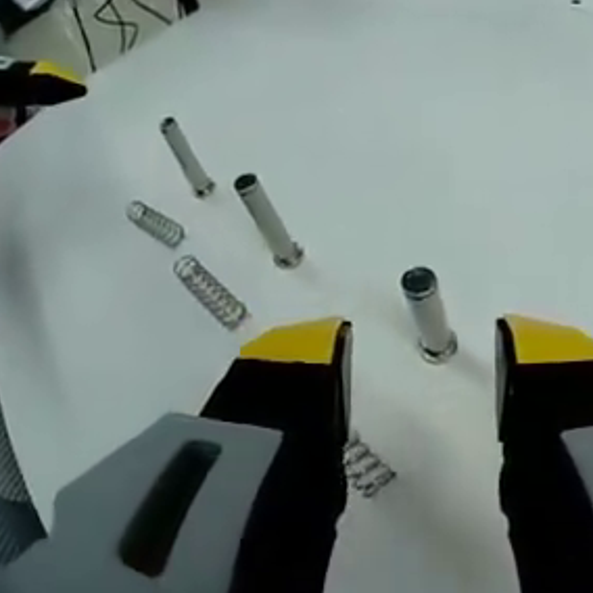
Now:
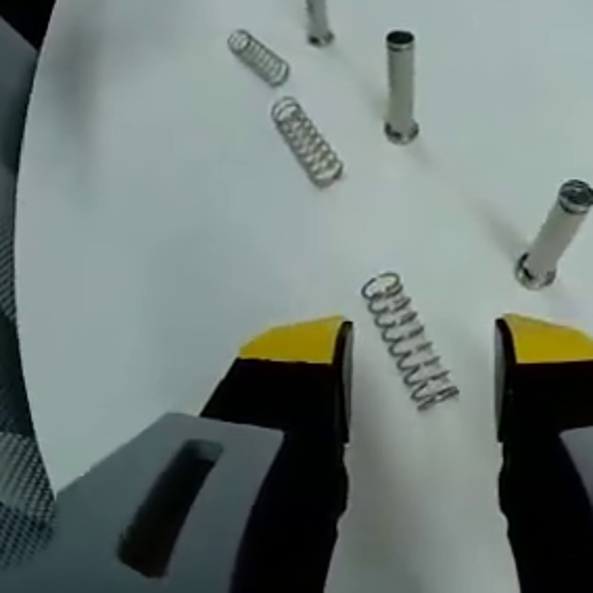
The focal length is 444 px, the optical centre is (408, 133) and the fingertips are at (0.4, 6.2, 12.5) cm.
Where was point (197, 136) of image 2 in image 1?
[124, 311]
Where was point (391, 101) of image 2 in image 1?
[264, 235]
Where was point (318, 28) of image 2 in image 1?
[198, 181]
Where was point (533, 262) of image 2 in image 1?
[429, 340]
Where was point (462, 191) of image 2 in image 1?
[352, 295]
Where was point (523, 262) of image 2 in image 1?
[421, 343]
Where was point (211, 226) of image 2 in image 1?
[155, 386]
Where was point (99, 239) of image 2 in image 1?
[75, 423]
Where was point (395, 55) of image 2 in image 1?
[248, 197]
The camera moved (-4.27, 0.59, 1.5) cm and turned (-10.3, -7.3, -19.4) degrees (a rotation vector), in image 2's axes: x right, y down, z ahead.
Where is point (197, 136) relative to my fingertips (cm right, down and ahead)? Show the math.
In image 1: (124, 311)
Lens distortion: too large to triangulate
Depth: about 21.8 cm
Right of the camera: about -11.3 cm
Down from the camera: about 0.2 cm
From the fingertips = (right, down, depth) - fingertips = (-11.3, 0.2, 21.8) - (0.4, 6.2, 12.5) = (-11.7, -6.0, 9.3) cm
Is that point where the fingertips would close? no
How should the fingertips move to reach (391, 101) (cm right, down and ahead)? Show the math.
In image 1: (264, 235)
Lens distortion: too large to triangulate
Depth: about 20.0 cm
Right of the camera = (x - centre x) * depth / focal length = (391 - 408) * 20.0 / 444 = -0.8 cm
Down from the camera = (y - centre y) * depth / focal length = (101 - 133) * 20.0 / 444 = -1.4 cm
From the fingertips = (right, down, depth) - fingertips = (-0.8, -1.4, 20.0) - (0.4, 6.2, 12.5) = (-1.2, -7.6, 7.5) cm
Is that point where the fingertips would close? no
